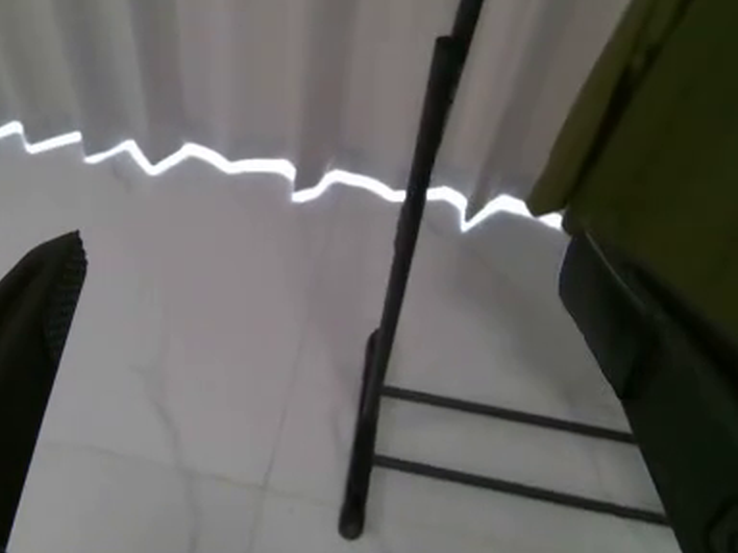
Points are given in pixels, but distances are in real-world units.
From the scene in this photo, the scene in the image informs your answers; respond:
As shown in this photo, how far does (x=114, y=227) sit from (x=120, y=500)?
65.7 centimetres

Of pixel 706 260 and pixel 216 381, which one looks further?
pixel 216 381

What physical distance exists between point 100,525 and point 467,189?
1.08m

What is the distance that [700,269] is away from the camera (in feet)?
2.56

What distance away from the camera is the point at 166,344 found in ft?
3.97

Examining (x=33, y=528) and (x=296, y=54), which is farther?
(x=296, y=54)

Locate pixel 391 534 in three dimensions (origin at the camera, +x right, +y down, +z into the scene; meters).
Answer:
(0.033, 0.427, 1.042)

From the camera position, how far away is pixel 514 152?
1.50m

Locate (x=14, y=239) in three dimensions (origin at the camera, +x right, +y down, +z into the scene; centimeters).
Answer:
(-81.2, -8.5, 132.0)

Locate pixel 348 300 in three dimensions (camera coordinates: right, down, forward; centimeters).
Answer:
(-4.7, 5.4, 135.8)

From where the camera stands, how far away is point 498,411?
1.22 metres

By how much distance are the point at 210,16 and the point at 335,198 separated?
51.9cm

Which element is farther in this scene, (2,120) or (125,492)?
(2,120)

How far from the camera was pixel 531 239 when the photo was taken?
1.56m

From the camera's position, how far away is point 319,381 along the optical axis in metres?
1.22

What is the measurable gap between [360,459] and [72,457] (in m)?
0.51

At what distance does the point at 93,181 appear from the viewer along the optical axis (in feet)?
4.86

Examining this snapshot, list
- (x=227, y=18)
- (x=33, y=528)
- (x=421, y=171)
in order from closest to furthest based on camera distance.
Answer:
(x=421, y=171)
(x=33, y=528)
(x=227, y=18)

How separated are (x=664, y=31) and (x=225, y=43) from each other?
94.1 centimetres

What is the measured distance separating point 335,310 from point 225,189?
1.491 feet

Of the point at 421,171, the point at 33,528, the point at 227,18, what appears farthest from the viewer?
the point at 227,18

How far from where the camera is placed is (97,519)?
0.97m

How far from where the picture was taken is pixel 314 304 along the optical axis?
52.80 inches
